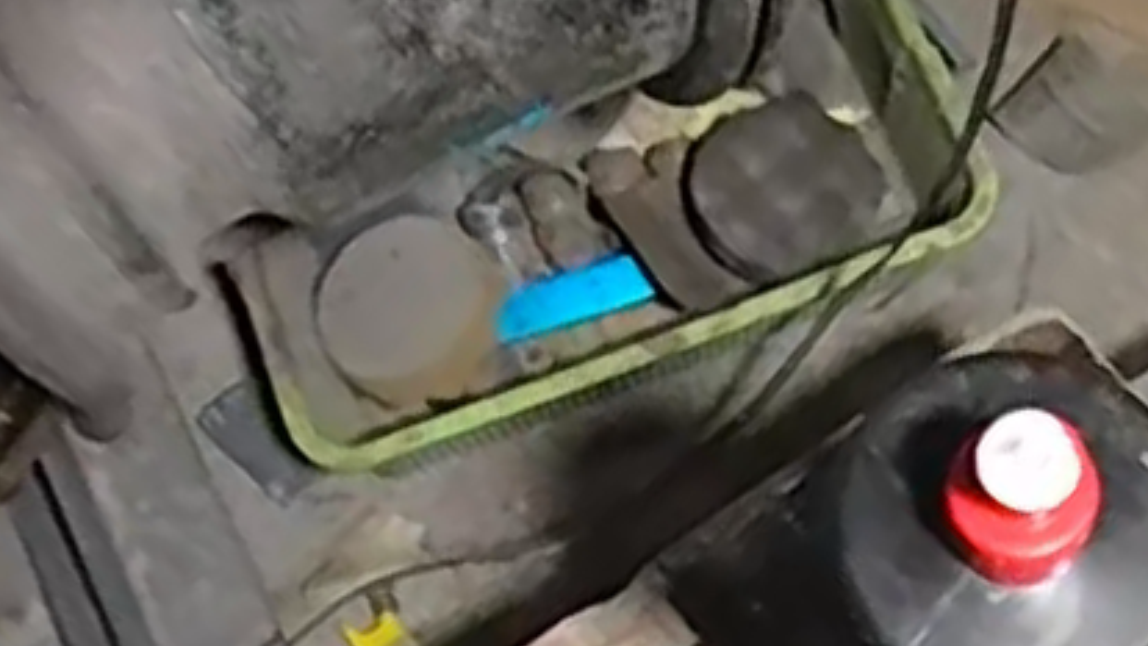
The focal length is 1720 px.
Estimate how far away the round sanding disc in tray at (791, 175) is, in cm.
76.8
